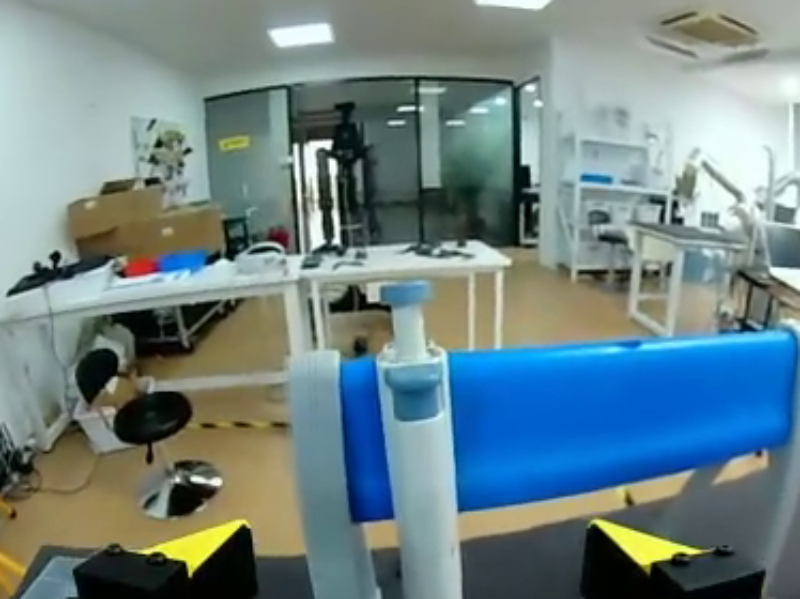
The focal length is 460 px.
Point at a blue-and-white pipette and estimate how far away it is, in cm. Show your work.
Location: (420, 450)
Endpoints: (392, 503), (456, 498)
Size in the image = sqrt((456 - 392)**2 + (503 - 498)**2) = 64 px
Physical size ~ 2.3 cm
Distance = focal length * physical size / size in the image = 460 * 2.3 / 64 = 16.5 cm
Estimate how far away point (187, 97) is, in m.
4.125
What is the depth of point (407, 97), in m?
4.969
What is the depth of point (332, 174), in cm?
280.5
